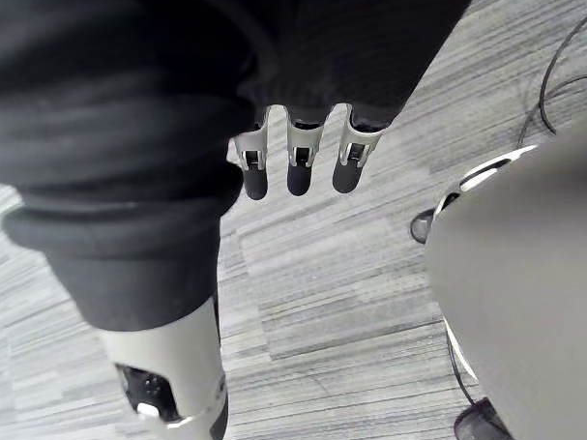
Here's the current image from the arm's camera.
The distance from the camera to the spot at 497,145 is 20.8 in.
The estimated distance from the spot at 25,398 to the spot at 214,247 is 53.6 in.
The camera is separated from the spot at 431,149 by 22.4 in.
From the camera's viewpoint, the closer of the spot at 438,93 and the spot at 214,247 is the spot at 214,247.
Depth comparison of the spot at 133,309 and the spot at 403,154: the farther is the spot at 403,154.
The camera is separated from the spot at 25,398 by 35.9 in.
